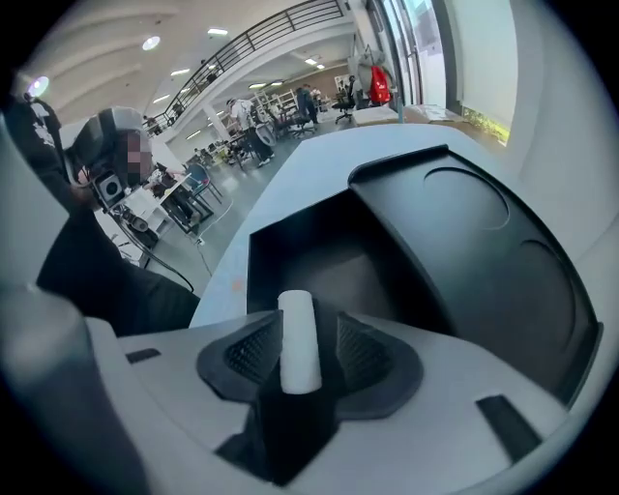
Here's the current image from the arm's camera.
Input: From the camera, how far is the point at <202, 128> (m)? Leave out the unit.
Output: 3.51
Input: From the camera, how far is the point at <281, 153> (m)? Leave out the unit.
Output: 2.80
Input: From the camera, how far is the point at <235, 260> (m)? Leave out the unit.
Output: 0.24
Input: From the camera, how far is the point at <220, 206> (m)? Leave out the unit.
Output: 2.21
